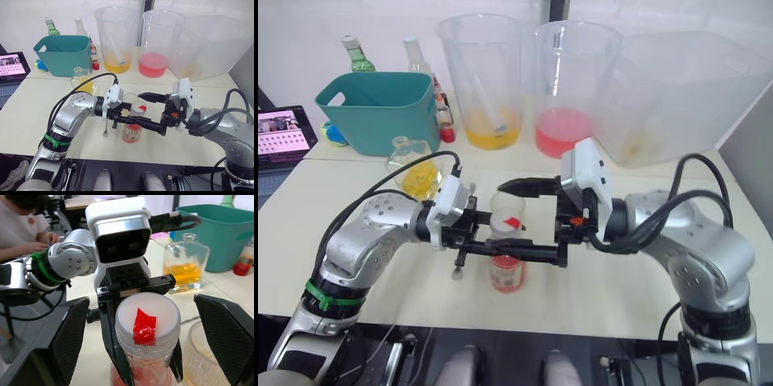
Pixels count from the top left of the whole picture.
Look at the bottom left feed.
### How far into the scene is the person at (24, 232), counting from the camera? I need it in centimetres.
91.2

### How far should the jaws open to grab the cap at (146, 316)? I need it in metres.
0.038

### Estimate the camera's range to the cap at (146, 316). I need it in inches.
3.5

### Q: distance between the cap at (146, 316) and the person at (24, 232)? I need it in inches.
42.8

